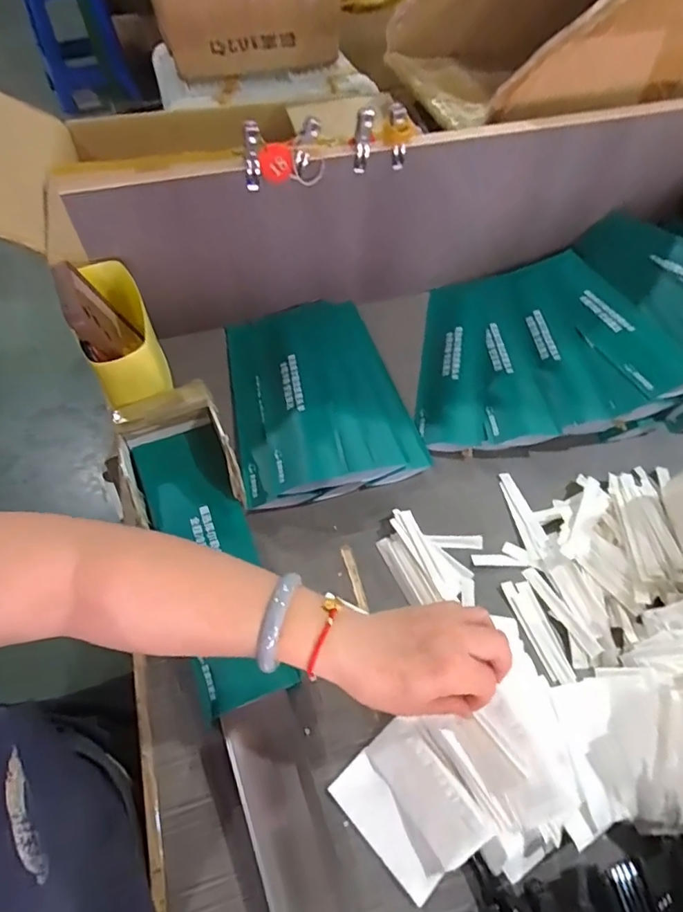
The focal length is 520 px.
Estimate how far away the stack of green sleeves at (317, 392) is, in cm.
60.1
